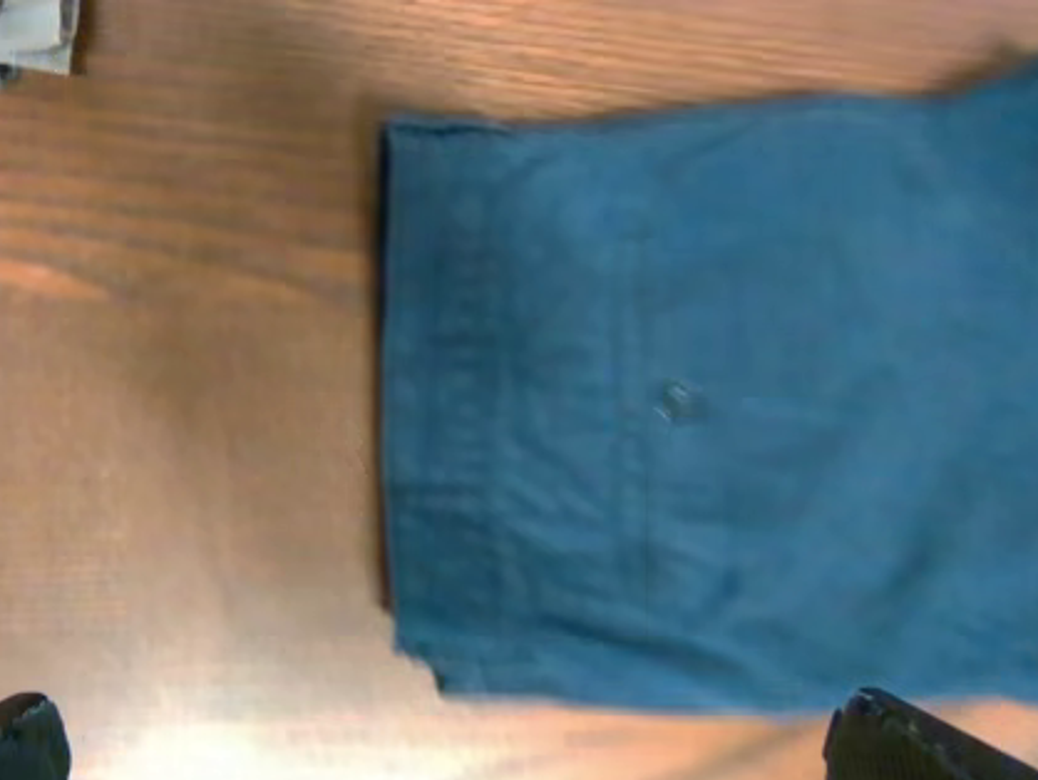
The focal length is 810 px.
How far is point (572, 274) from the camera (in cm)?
32.6
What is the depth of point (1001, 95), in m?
0.385
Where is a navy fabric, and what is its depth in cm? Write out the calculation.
Pixel: (810, 339)
Endpoints: (802, 99), (824, 705)
Size in the image = √((824 − 802)² + (705 − 99)²) = 606 px
Actual size ≈ 26.2 cm
Depth = focal length × actual size ÷ size in the image = 810 × 26.2 ÷ 606 = 35.0 cm
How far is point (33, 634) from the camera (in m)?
0.279
